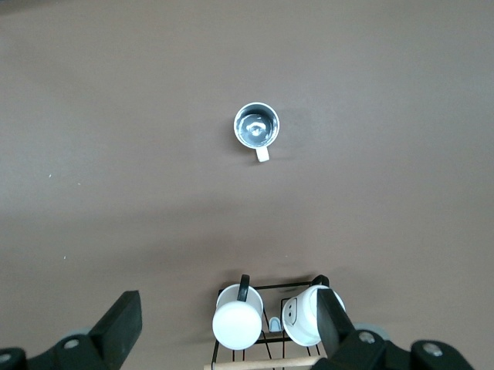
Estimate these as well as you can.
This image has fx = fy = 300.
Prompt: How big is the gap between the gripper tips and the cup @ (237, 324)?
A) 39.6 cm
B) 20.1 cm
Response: A

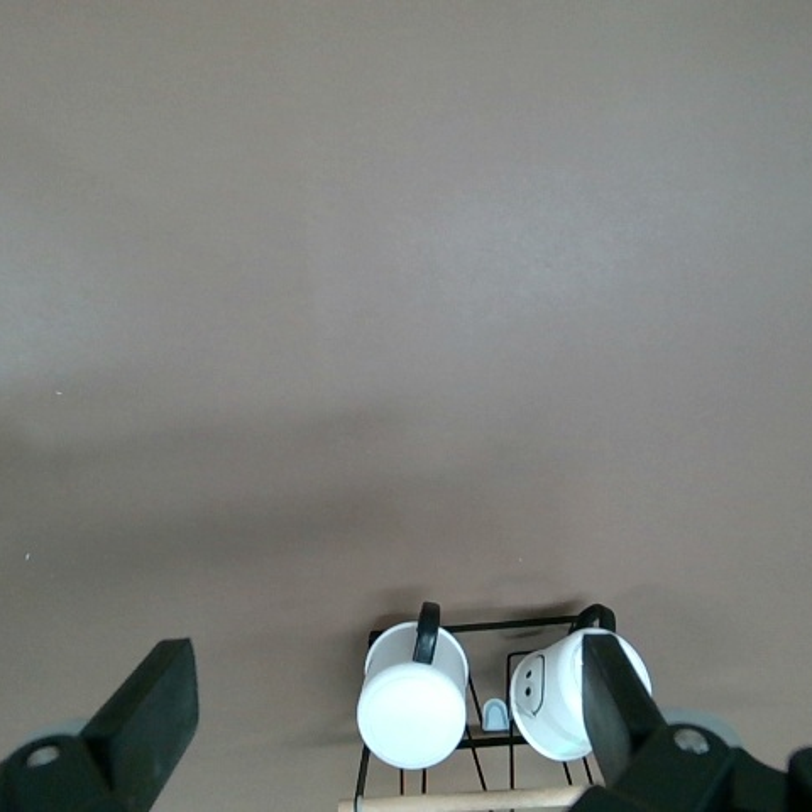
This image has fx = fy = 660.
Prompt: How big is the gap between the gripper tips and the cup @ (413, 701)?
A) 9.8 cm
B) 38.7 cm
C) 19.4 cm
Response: B

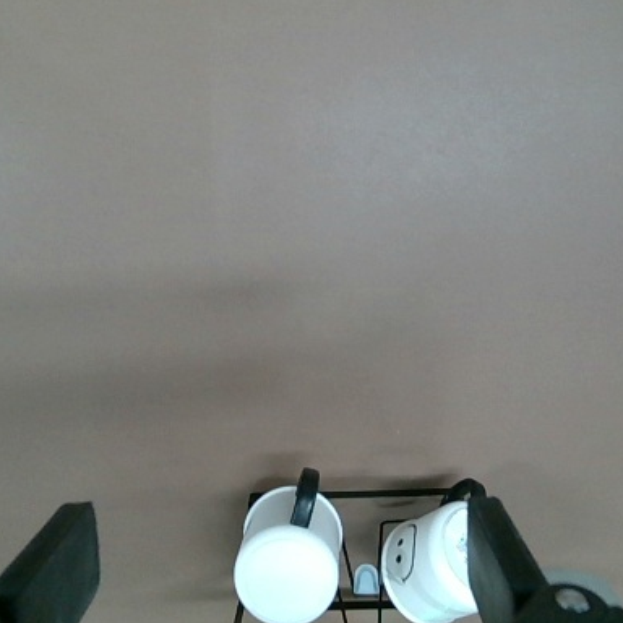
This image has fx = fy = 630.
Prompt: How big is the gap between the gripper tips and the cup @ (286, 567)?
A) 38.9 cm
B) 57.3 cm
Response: A

